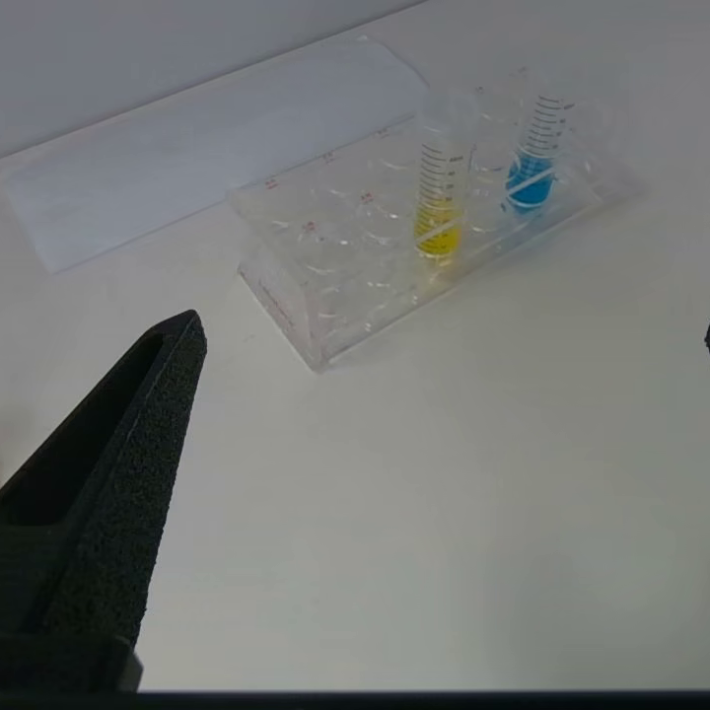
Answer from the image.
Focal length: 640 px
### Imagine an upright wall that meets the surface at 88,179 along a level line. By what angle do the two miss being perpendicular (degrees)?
6

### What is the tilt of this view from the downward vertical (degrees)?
30

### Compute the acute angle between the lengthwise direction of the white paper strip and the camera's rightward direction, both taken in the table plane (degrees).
35

